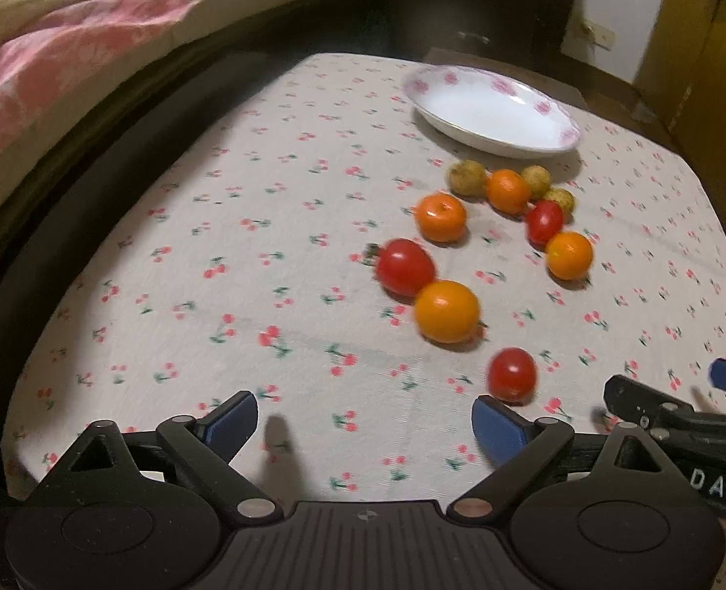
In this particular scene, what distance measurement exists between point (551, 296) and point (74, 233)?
1.114 feet

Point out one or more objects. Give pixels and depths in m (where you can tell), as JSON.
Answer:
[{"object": "bigger tomato", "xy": [406, 268], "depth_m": 0.197}, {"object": "empty white bowl", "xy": [491, 112], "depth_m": 0.350}, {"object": "large orange", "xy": [447, 311], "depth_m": 0.180}, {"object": "pink floral cover", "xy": [48, 82]}, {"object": "cherry-print tablecloth", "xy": [270, 259], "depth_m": 0.225}]

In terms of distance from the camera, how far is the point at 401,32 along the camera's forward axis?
3.130ft

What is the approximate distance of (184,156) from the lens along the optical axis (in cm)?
28.7

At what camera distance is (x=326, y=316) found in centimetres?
20.4

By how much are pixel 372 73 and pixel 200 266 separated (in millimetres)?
347

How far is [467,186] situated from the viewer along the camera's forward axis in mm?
255

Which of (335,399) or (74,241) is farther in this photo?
(74,241)

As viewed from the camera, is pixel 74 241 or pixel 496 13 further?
pixel 496 13

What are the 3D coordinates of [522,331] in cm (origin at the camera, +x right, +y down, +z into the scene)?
(9.5, 2.1, 20.4)

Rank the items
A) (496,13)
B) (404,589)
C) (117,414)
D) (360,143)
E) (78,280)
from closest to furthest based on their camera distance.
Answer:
(404,589) → (117,414) → (78,280) → (360,143) → (496,13)

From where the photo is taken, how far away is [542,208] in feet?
0.766

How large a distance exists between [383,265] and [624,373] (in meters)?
0.169

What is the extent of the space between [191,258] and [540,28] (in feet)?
3.883

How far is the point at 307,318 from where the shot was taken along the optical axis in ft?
0.666

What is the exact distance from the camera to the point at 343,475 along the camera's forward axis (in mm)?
156

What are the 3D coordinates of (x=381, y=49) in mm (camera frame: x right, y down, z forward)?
(54, -763, 955)

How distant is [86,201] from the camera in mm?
210
